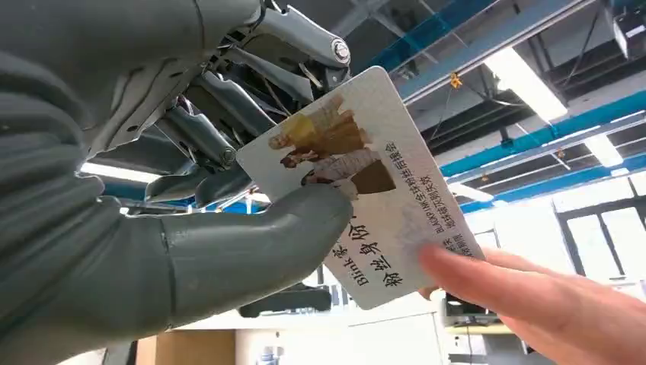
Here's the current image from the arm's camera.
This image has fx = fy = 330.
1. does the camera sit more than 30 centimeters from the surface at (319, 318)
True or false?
True.
